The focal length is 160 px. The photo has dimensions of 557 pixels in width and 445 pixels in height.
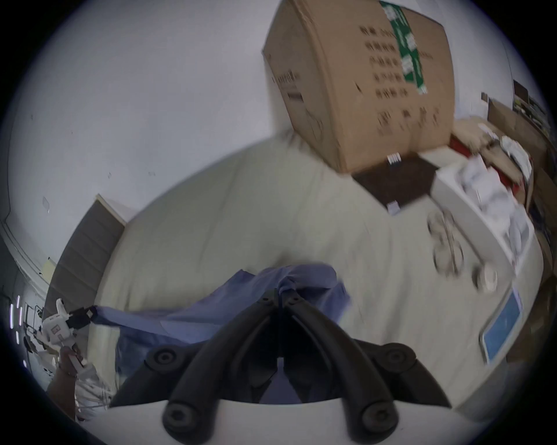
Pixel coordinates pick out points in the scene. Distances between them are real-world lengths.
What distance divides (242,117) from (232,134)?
0.372 ft

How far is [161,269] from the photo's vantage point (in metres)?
0.425

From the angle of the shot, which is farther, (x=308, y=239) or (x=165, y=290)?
(x=165, y=290)

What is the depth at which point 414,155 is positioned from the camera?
14.80 inches

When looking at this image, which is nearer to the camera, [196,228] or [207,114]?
[196,228]

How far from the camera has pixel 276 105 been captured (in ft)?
2.469

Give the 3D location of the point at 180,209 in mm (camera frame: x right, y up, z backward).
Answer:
(-435, 61, -648)

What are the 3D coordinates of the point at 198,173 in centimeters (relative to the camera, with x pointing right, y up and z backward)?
(-48.1, 29.6, -88.9)

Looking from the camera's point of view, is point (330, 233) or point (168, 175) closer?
point (330, 233)

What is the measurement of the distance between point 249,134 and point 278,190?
57.9cm

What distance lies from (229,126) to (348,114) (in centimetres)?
70.9

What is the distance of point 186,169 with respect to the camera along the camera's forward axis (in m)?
0.899

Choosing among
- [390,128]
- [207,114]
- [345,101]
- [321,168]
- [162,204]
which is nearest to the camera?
[345,101]

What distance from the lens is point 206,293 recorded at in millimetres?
316

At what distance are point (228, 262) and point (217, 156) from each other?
767 mm

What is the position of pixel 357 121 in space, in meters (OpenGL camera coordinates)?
(0.190, 0.242, -0.316)

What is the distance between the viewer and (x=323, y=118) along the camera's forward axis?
366mm

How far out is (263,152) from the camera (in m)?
0.715

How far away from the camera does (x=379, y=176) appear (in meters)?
0.371

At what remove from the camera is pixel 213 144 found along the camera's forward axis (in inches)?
32.99

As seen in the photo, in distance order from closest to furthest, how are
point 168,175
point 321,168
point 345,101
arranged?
1. point 345,101
2. point 321,168
3. point 168,175

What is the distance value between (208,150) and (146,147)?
1.392 ft

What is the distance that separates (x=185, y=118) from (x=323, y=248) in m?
0.949
